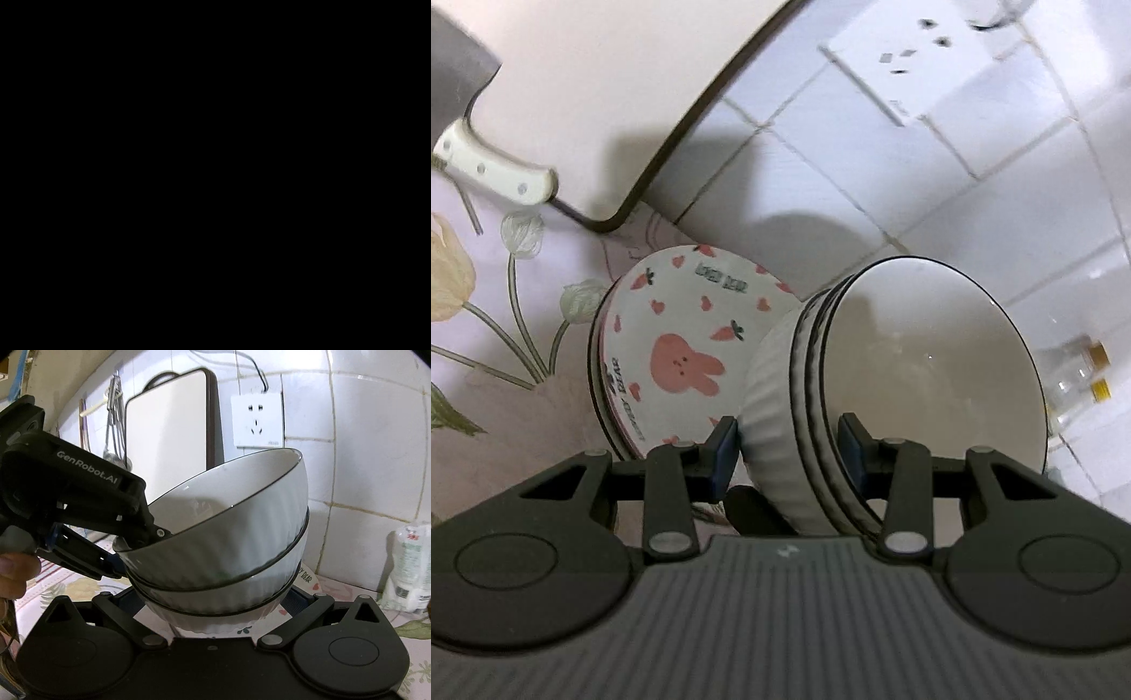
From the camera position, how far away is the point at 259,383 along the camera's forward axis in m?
0.242

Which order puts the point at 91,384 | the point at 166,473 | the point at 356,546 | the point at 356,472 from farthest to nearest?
the point at 91,384, the point at 166,473, the point at 356,546, the point at 356,472

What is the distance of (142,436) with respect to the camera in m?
0.406

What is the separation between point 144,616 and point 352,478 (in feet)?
1.222

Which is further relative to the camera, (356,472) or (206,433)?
(206,433)

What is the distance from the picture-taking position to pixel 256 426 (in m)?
0.279

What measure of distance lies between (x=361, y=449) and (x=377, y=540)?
0.462ft

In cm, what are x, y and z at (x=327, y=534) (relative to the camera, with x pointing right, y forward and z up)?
(18.9, 29.3, 0.5)

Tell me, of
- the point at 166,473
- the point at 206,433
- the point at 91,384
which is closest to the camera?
the point at 206,433

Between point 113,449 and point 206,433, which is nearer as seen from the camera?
point 206,433

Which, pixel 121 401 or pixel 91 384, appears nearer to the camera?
pixel 121 401

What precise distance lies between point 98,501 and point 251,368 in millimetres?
316

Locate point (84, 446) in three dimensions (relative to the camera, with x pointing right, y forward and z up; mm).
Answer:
(-516, 639, 366)

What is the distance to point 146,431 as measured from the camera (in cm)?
39.4

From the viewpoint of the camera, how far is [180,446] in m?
0.351

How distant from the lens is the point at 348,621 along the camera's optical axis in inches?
2.33

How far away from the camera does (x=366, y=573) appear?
26.8 centimetres

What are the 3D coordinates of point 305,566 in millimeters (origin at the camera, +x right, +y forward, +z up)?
(137, 269, -42)

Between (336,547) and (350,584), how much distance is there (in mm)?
79

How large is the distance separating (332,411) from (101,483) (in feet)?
0.962

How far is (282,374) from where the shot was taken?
214 mm

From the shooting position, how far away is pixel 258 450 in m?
0.301

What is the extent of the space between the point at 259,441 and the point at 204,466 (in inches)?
4.14
